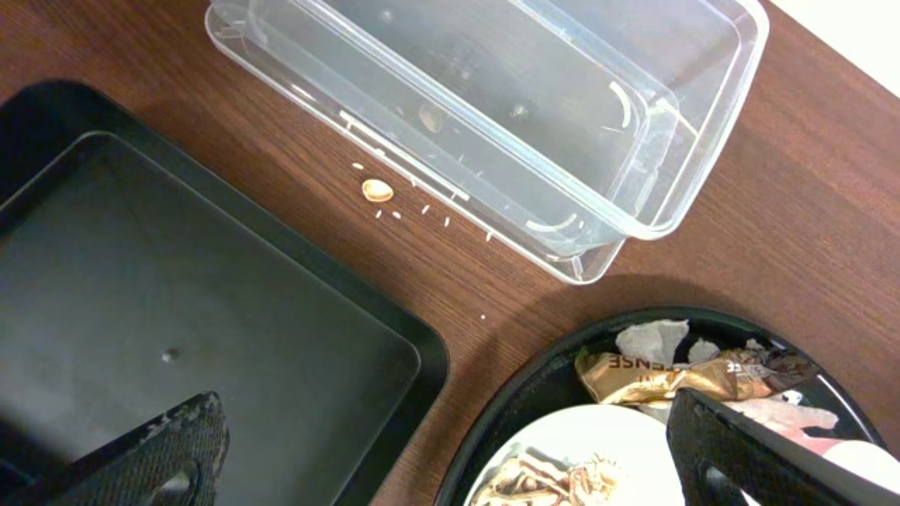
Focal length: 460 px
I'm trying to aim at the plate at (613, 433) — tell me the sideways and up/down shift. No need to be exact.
Right by 4 inches; down by 6 inches.
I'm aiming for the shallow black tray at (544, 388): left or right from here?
Right.
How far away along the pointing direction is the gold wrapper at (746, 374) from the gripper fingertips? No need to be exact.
6 inches.
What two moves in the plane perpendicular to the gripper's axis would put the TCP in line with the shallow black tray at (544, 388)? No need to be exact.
Right by 2 inches; down by 5 inches.
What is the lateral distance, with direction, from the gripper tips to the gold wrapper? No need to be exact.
Right by 7 inches.
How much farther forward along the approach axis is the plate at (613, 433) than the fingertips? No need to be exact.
5 inches.
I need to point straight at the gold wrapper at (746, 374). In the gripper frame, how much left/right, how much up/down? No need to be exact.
Right by 7 inches; down by 5 inches.
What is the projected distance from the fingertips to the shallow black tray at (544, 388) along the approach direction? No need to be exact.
6 inches.
